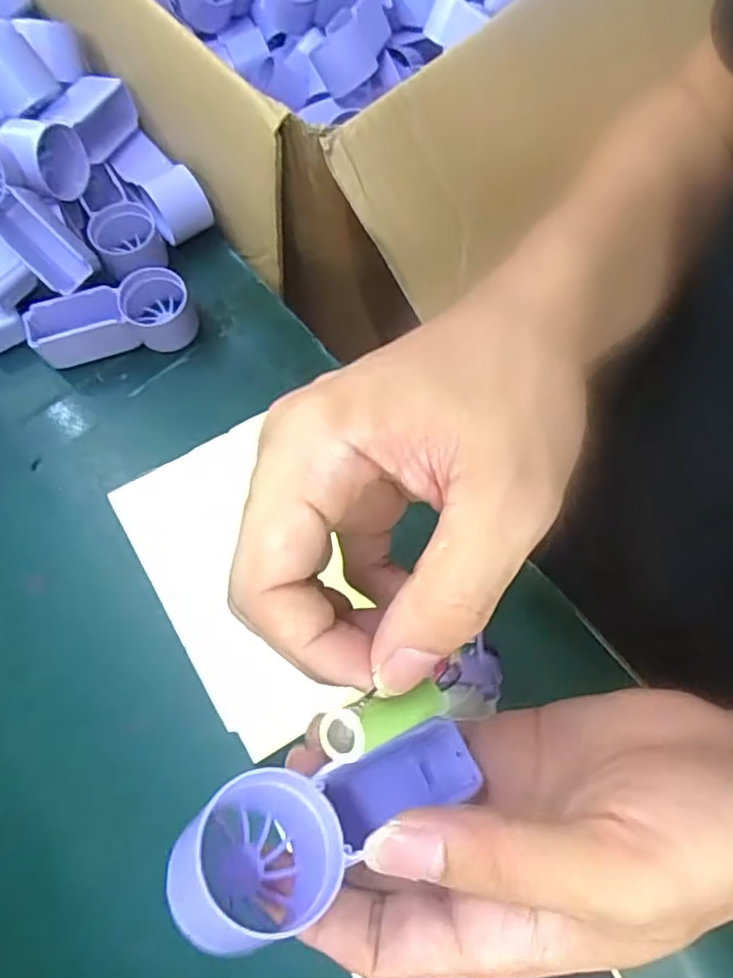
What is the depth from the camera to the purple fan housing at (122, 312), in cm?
38.6
